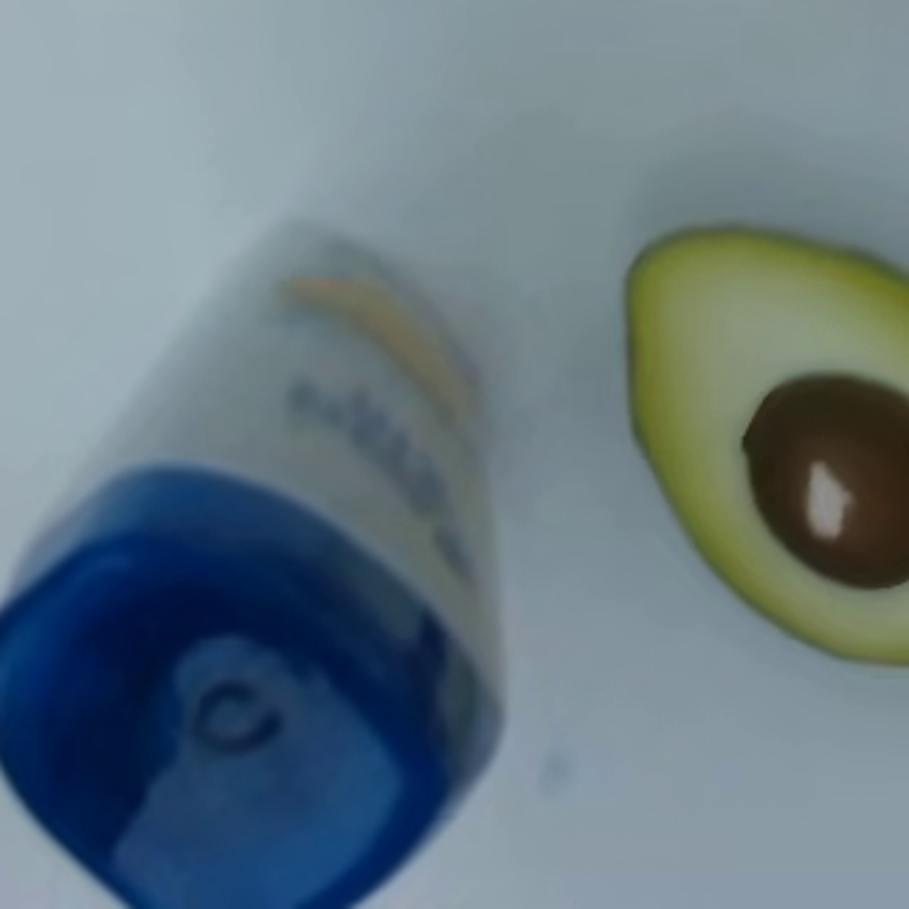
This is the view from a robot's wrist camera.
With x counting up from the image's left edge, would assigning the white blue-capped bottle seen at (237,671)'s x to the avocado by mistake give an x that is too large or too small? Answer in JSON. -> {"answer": "too small"}
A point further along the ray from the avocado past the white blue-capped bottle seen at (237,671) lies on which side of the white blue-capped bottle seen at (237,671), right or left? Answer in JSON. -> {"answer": "left"}
